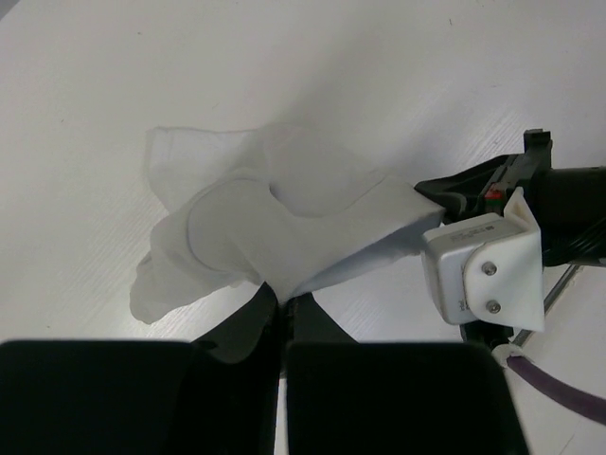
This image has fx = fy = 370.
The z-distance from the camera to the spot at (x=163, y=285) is forty centimetres.
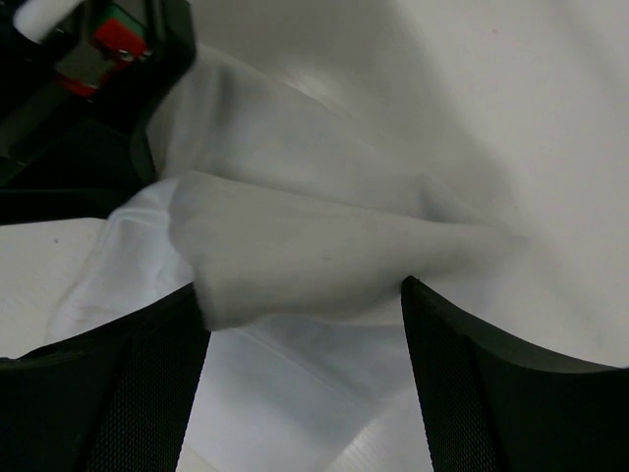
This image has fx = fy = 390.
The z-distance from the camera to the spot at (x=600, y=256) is twenty centimetres.
